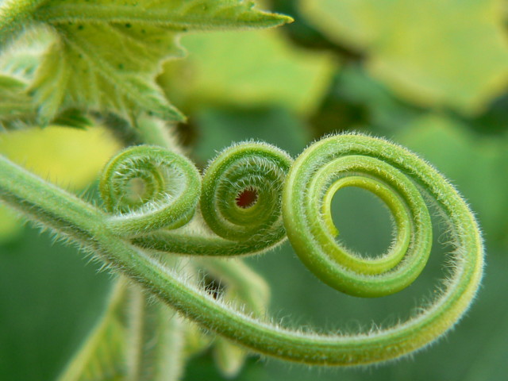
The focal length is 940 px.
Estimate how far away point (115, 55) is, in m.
0.120
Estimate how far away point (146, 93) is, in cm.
12.0
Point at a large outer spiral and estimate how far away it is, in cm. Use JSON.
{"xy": [372, 178], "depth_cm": 10.4}
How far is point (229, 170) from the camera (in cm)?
10.4
